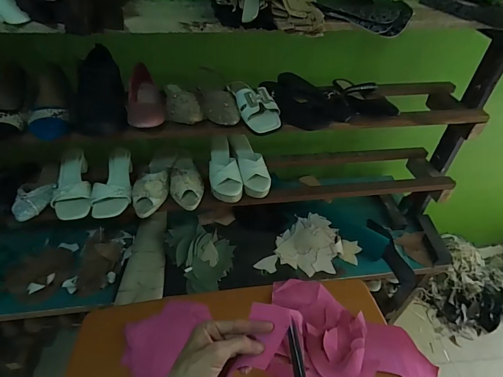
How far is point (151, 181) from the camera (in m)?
0.868
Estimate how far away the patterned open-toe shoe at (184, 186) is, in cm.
91.6
